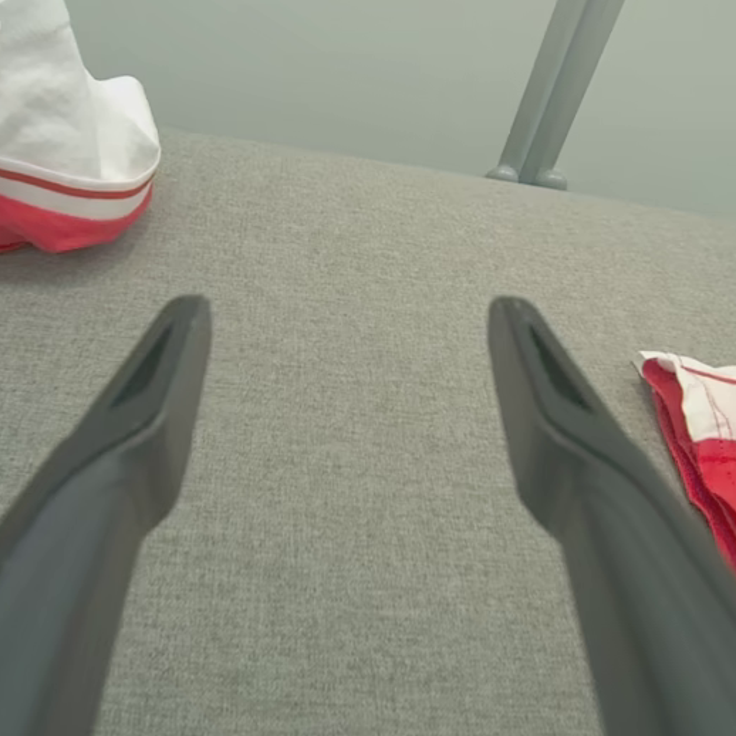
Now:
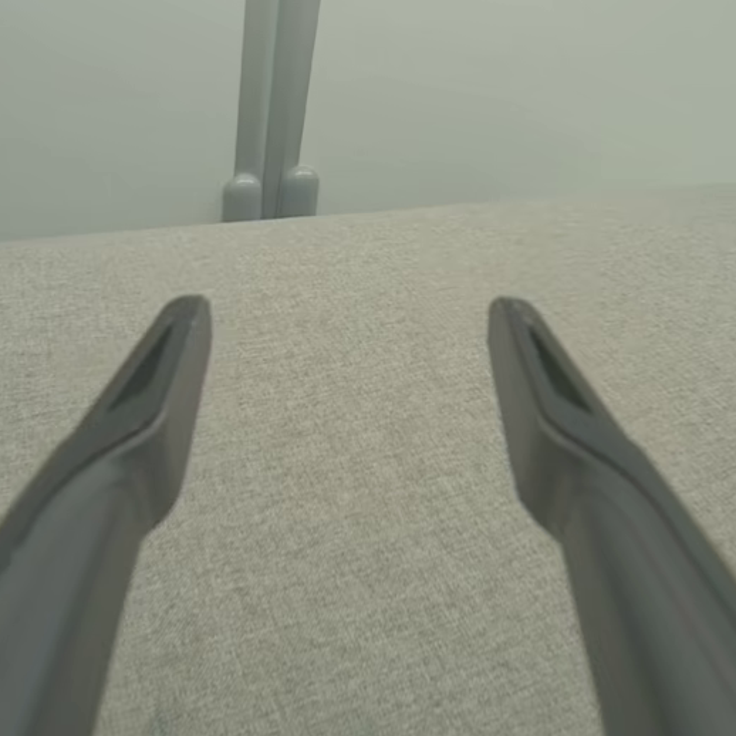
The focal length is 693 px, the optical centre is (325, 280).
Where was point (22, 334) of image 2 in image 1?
[392, 203]
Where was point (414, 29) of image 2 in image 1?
[688, 71]
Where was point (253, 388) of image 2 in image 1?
[540, 268]
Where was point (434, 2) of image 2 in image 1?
[713, 50]
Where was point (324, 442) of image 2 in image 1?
[586, 306]
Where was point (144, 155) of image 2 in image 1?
[430, 133]
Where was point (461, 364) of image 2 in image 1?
[688, 296]
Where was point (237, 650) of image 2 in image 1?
hidden
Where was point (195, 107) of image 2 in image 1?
[482, 102]
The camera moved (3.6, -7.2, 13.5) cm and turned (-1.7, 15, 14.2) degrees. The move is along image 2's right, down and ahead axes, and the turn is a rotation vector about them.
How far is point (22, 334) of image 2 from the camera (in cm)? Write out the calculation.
In image 1: (392, 203)
Lens distortion: small
Corrected for the turn = (392, 203) rotated by (1.7, -15, -14.2) degrees = (187, 189)
Parallax in x = 187 - 22 = 165 px
Pixels from centre = 187 - 325 = -138 px
Depth = (focal length * move right - pixels from centre * move ahead) / parallax = (693 * 3.6 - (-138) * 13.5) / 165 = (2494.8 - (-1863)) / 165 = 4357.8 / 165 = 26.4 cm
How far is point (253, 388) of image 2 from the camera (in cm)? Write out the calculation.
In image 1: (540, 268)
Lens distortion: small
Corrected for the turn = (540, 268) rotated by (1.7, -15, -14.2) degrees = (343, 220)
Parallax in y = 220 - 388 = -168 px
Pixels from centre = 220 - 280 = -60 px
Depth = (focal length * move down - pixels from centre * move ahead) / parallax = (693 * (-7.2) - (-60) * 13.5) / (-168) = (-4989.6 - (-810)) / (-168) = -4179.6 / (-168) = 24.9 cm
